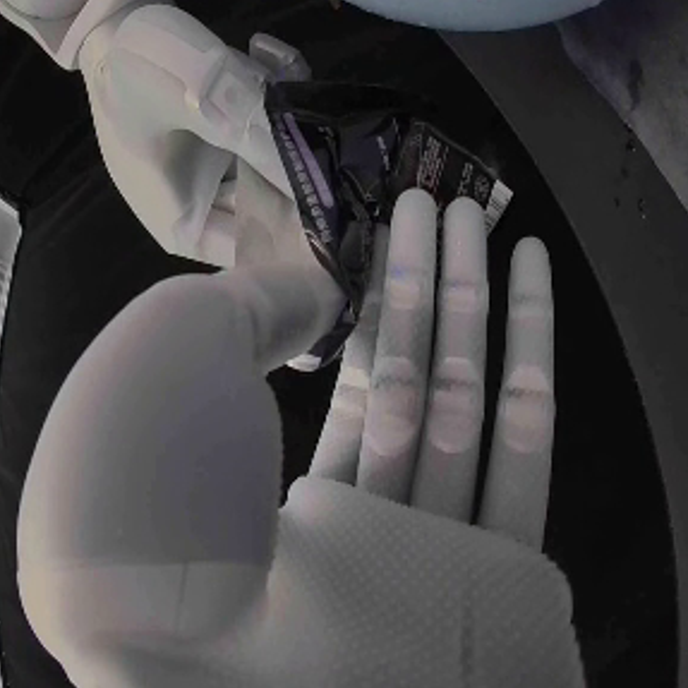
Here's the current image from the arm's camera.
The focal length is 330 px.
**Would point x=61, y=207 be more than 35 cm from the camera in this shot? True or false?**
True

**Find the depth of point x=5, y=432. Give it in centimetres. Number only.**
68.6

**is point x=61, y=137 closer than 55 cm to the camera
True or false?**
False

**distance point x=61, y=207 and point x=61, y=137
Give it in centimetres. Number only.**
22.3

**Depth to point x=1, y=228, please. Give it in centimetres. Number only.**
82.2

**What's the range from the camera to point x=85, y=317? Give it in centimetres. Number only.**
72.7

